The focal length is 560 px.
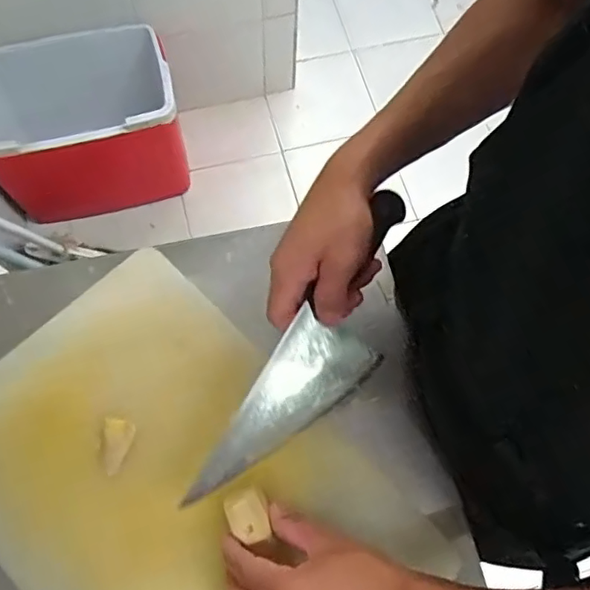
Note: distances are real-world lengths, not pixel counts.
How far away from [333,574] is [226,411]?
0.548 ft

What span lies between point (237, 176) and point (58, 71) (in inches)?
19.80

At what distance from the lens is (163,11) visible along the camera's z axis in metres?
1.31

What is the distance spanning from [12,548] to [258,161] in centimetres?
125.7

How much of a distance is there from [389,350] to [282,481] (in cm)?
15.1

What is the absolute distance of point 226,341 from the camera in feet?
1.69

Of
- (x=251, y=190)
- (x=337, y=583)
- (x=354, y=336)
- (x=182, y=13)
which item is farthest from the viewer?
(x=251, y=190)

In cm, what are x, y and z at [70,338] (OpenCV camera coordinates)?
(-20.1, 3.8, 50.3)

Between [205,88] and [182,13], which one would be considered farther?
[205,88]

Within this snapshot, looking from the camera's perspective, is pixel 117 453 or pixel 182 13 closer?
pixel 117 453

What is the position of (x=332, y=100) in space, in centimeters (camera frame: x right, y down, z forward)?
(11.1, -58.1, 167.0)

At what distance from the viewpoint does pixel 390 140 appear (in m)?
0.42

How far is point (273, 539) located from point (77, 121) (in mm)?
1146

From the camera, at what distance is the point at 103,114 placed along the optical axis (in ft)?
4.33

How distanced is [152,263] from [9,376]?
6.24 inches

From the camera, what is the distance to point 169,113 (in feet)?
4.03

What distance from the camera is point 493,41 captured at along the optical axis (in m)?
0.41

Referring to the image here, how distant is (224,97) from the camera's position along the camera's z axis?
64.19 inches

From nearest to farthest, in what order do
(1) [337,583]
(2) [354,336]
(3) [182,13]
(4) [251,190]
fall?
(1) [337,583] → (2) [354,336] → (3) [182,13] → (4) [251,190]

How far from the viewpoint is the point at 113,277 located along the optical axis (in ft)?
1.74

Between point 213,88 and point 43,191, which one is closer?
point 43,191

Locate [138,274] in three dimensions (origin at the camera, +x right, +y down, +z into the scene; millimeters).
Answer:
(-147, -20, 531)

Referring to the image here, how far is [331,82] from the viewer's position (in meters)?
1.68
